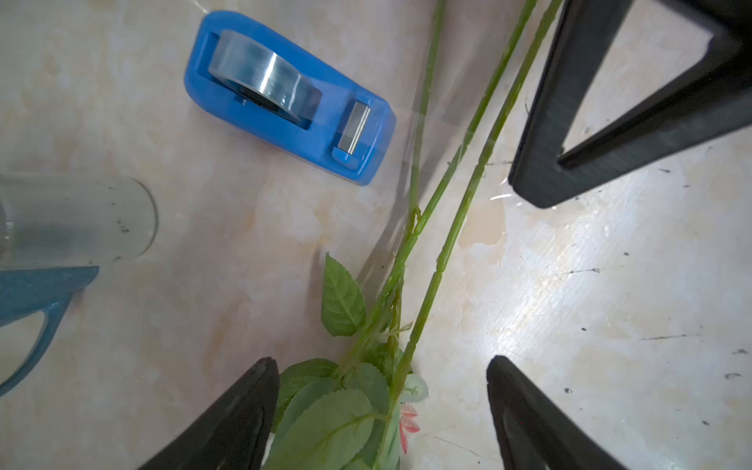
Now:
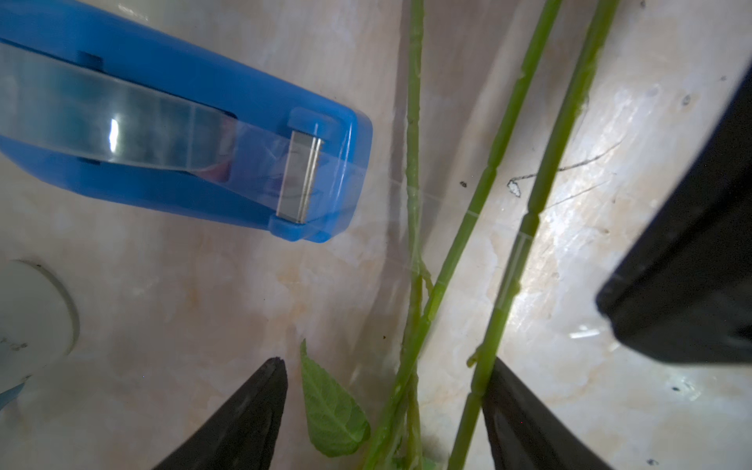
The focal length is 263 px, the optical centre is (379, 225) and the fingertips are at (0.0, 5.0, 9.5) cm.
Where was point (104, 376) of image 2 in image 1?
[162, 278]
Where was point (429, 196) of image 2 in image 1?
[426, 169]
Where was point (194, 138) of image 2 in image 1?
[295, 93]
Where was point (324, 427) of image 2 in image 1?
[334, 310]
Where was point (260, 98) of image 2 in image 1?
[336, 85]
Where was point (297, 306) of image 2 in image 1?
[324, 236]
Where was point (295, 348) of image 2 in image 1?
[316, 268]
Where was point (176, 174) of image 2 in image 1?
[279, 115]
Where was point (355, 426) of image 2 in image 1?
[356, 310]
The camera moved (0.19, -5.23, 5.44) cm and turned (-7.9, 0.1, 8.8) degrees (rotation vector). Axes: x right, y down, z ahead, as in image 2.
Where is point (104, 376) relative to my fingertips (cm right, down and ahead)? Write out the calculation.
Match in image 1: (162, 278)
Lens distortion: small
With the camera's turn undone = (162, 278) rotated by (7.9, -0.1, -8.8) degrees = (175, 273)
Parallax in y = 273 - 376 = -103 px
Pixels from centre = 273 - 225 = 48 px
Depth = (focal length * move down - pixels from centre * move ahead) / parallax = (263 * (-5.23) - 48 * 5.44) / (-103) = (-1375.49 - 261.12) / (-103) = -1636.61 / (-103) = 15.9 cm
Right of the camera: about -16.7 cm
Down from the camera: about 8.6 cm
Offset = (right, down, depth) - fingertips = (-16.7, 8.6, 15.9) - (0.0, 5.0, 9.5) = (-16.7, 3.6, 6.4) cm
If I closed now, would that point be between the fingertips? no
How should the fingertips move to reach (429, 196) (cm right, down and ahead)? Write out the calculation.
Match in image 1: (426, 169)
Lens distortion: small
With the camera's turn undone = (426, 169) rotated by (7.9, -0.1, -8.8) degrees = (415, 123)
Parallax in y = 123 - 196 = -73 px
Pixels from centre = 123 - 225 = -102 px
Depth = (focal length * move down - pixels from centre * move ahead) / parallax = (263 * (-5.23) - (-102) * 5.44) / (-73) = (-1375.49 - (-554.88)) / (-73) = -820.61 / (-73) = 11.2 cm
Right of the camera = (x - centre x) * depth / focal length = (429 - 379) * 11.2 / 263 = 2.1 cm
Down from the camera = (y - centre y) * depth / focal length = (196 - 225) * 11.2 / 263 = -1.2 cm
Offset = (right, down, depth) - fingertips = (2.1, -1.2, 11.2) - (0.0, 5.0, 9.5) = (2.1, -6.2, 1.7) cm
If I closed now, would that point be between the fingertips? no
